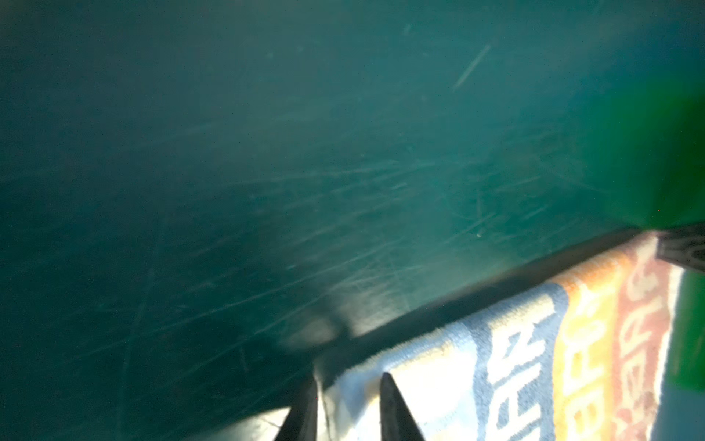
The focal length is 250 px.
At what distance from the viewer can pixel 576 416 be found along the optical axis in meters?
0.14

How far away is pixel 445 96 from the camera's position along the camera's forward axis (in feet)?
0.33

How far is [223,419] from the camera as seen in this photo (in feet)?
0.29

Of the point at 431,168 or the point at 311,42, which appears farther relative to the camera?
the point at 431,168

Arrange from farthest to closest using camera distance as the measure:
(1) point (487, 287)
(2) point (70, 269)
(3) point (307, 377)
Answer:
(1) point (487, 287)
(3) point (307, 377)
(2) point (70, 269)

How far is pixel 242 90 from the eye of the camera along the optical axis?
0.08 m

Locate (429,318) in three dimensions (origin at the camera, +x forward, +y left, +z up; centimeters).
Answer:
(11.4, -3.7, -3.9)

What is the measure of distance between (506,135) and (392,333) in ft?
0.33

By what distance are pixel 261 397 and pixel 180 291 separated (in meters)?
0.05

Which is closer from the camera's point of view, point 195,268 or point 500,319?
point 195,268

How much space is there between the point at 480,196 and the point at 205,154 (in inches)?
4.43

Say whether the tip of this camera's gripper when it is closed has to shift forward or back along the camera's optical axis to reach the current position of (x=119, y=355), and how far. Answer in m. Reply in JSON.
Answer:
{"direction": "back", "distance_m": 0.020}

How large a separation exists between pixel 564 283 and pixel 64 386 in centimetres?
20.4

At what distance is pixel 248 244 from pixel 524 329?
0.415 feet

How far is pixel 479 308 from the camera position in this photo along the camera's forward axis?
0.409 feet

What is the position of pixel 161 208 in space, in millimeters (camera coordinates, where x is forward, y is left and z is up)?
(73, 56, 5)

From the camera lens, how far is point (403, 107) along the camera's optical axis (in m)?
0.10

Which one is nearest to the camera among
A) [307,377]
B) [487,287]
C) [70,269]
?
[70,269]

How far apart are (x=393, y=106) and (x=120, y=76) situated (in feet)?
0.27

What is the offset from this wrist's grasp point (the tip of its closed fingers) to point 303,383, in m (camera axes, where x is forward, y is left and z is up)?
(0.003, 0.017, -0.006)

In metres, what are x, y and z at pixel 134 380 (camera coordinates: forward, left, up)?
(0.076, 0.067, -0.044)

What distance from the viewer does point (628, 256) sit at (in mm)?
148

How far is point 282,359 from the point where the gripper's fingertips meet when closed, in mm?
25

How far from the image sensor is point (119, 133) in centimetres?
6.7

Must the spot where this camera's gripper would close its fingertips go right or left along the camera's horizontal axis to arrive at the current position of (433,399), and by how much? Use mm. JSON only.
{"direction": "right", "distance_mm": 35}

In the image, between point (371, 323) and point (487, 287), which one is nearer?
point (371, 323)

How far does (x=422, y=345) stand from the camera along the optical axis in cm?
10.2
